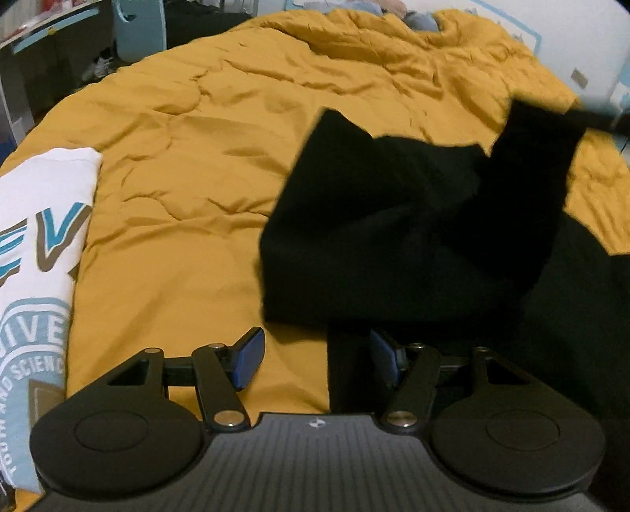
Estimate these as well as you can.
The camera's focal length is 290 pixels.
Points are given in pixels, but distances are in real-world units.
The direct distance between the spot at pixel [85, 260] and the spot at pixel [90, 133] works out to 18.6 cm.
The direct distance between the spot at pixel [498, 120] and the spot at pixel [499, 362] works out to 63.9 cm.
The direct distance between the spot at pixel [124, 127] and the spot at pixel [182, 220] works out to 18.4 cm.
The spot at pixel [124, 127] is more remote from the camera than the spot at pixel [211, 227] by 4.6 cm.
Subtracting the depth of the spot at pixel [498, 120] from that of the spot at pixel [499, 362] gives -41.8 cm.
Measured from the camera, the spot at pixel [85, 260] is 18.2 cm away.
